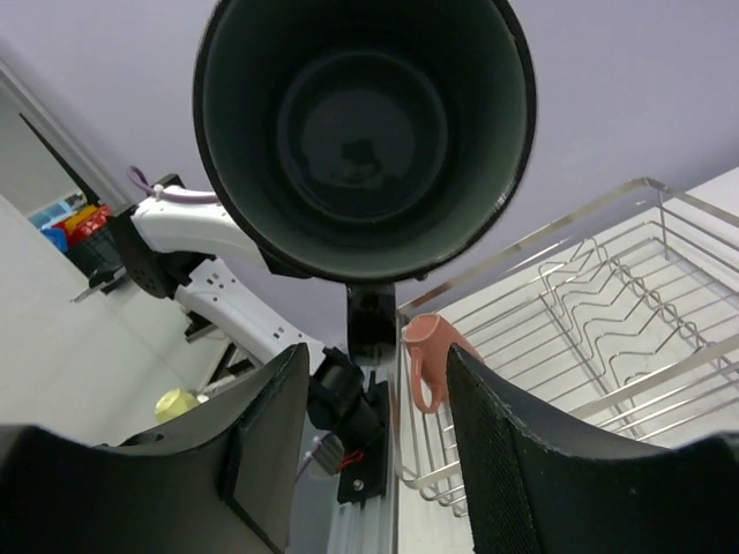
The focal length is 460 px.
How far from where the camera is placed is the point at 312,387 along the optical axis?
21.91 inches

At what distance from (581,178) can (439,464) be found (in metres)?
0.50

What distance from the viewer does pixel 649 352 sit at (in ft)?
1.68

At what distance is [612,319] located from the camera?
582mm

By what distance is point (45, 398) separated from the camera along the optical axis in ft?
6.34

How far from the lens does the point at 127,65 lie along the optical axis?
672mm

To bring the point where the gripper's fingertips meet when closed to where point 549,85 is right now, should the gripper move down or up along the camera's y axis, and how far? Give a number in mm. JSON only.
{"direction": "up", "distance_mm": 311}

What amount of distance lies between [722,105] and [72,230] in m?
2.80

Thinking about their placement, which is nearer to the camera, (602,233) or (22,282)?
(602,233)

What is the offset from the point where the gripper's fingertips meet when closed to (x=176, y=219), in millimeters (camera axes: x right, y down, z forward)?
(-201, -82, 301)

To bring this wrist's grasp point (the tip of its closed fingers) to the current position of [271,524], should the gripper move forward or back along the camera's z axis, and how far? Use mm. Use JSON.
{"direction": "back", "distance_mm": 52}

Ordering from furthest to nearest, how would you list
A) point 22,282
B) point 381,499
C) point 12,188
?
point 12,188 → point 22,282 → point 381,499

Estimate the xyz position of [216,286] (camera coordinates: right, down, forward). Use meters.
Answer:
(-0.199, 0.003, 0.555)

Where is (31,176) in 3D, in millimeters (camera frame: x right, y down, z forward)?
(-1956, -610, 2527)

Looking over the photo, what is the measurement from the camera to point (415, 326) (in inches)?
22.63

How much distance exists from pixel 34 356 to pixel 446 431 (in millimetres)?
2113

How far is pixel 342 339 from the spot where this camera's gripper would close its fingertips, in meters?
0.79

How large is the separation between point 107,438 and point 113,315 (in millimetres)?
613

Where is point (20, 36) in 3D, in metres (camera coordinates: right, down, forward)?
(-0.526, -0.364, 0.660)

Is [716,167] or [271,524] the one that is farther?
[716,167]

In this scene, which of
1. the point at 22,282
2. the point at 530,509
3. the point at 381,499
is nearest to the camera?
the point at 530,509

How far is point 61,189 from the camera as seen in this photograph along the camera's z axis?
2628mm

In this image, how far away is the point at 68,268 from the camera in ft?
7.35

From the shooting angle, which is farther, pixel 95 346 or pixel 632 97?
pixel 95 346

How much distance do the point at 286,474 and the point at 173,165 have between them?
75.1 cm

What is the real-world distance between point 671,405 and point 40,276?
8.299ft

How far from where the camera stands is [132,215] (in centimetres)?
48.8
